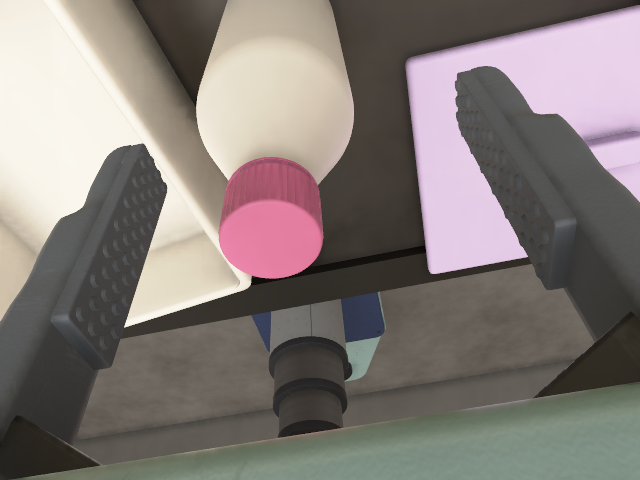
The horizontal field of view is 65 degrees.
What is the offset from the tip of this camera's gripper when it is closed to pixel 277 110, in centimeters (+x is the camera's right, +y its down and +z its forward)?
(-1.1, -2.1, 5.5)

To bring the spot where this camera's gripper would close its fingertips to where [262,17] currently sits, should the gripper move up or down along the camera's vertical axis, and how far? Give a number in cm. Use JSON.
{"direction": "up", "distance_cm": 7.3}

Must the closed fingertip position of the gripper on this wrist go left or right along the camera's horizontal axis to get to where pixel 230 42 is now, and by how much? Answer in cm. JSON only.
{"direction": "left", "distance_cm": 3.4}

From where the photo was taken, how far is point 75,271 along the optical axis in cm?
9.4

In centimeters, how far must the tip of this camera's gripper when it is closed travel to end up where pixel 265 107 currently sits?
6.2

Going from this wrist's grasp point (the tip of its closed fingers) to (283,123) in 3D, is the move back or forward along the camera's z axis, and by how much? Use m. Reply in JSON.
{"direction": "forward", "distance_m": 0.053}

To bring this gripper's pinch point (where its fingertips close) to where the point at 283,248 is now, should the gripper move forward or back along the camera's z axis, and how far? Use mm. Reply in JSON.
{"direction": "forward", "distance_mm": 32}

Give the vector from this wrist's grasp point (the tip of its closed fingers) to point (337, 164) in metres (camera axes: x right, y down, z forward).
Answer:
(0.019, -0.033, 0.269)

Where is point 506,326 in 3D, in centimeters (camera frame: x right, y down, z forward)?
(64.9, 30.1, 173.5)

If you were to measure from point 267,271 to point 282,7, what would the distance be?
140mm

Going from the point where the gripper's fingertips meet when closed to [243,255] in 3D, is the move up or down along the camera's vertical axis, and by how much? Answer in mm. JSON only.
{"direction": "down", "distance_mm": 33}

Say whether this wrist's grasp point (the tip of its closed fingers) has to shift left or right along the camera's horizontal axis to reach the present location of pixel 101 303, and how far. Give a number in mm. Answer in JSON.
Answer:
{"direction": "left", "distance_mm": 38}

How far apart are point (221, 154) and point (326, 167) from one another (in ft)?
0.139

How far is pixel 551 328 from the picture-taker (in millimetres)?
1755

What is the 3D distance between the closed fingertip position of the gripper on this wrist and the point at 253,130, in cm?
5.7

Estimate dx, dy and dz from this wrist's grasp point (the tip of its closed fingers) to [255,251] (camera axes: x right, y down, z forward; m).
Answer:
(-0.017, 0.032, 0.032)

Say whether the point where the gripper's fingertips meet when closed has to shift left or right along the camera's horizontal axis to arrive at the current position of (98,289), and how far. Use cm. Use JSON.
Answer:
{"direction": "left", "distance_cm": 3.8}

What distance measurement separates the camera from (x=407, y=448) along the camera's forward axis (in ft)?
0.131

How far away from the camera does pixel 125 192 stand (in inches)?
4.53

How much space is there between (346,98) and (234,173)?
70 mm
